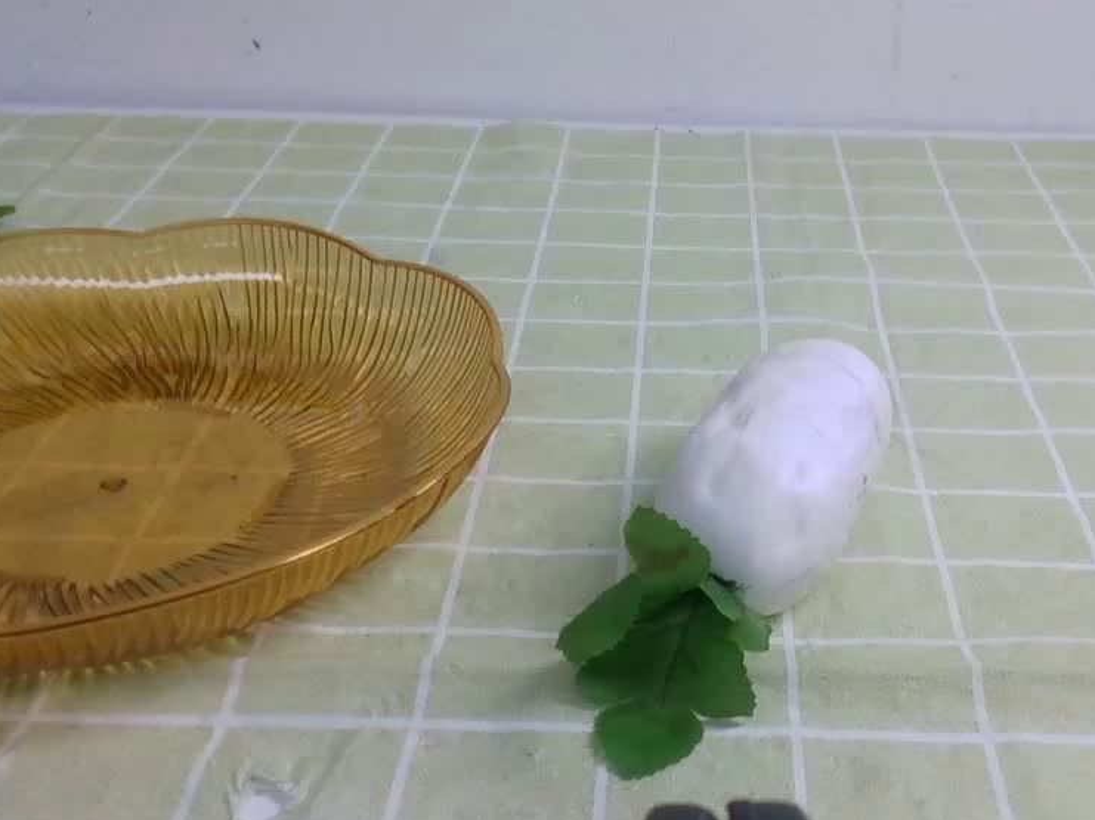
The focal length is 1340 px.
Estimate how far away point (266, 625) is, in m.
0.37
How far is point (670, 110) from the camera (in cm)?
73.5
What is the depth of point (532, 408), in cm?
47.2
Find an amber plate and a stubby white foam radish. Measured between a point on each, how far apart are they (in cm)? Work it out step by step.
Amber plate: at (71, 445), depth ≈ 44.2 cm
Stubby white foam radish: at (780, 452), depth ≈ 35.6 cm
Difference across the image ≈ 22.7 cm
Depth difference = 44.2 - 35.6 = 8.6 cm
Straight-line distance = sqrt(difference across the image^2 + depth difference^2) = sqrt(22.7^2 + 8.6^2) = 24.3 cm
